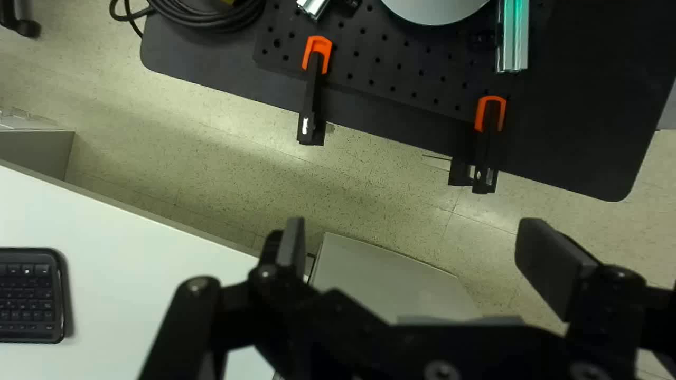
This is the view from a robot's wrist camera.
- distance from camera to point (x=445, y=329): 95 mm.
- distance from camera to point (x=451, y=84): 434 mm.
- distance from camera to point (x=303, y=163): 1381 mm.
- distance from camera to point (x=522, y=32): 405 mm.
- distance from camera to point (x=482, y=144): 424 mm.
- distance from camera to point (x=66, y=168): 1441 mm.
